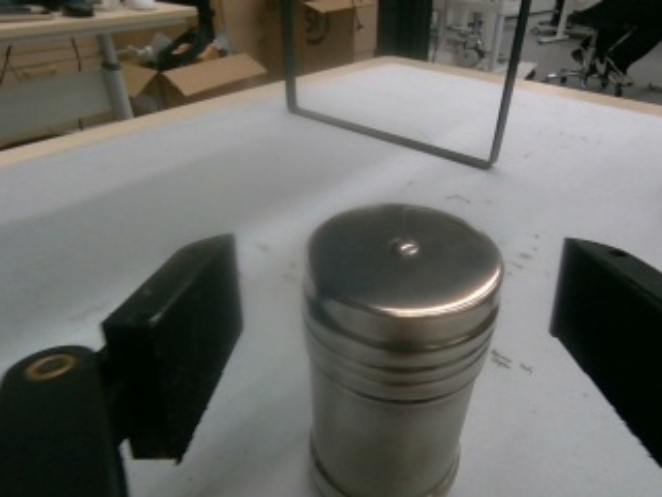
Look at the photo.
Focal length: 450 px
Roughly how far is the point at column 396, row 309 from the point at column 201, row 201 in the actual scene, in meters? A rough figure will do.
0.22
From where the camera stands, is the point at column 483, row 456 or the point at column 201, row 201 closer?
point at column 483, row 456
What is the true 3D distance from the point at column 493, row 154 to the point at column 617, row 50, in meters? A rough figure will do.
2.99
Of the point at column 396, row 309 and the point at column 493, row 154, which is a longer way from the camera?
point at column 493, row 154
